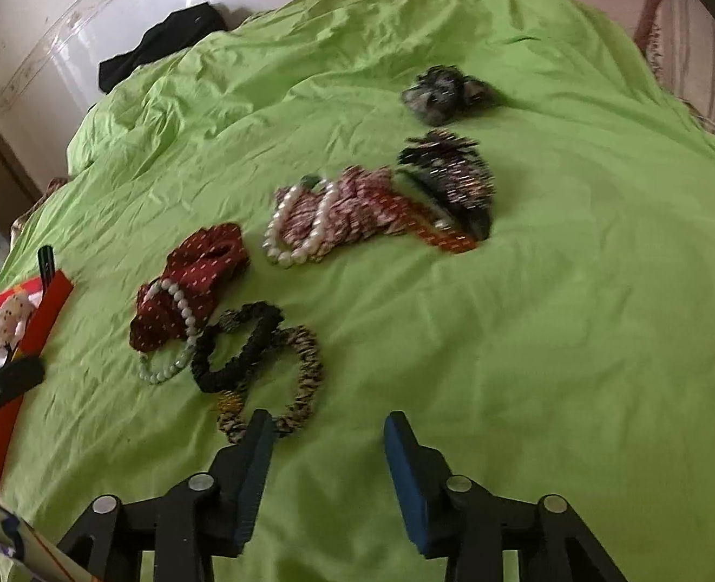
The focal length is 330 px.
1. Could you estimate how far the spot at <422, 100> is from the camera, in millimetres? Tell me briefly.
Close to 317 mm.
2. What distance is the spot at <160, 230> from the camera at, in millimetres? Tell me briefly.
Roughly 290 mm from the viewpoint.
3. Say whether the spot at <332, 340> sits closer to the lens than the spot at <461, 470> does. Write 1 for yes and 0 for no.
0
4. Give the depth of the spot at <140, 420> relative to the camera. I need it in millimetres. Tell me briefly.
It's about 151 mm away.
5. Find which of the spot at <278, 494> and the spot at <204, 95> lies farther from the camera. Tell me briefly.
The spot at <204, 95> is the farther one.
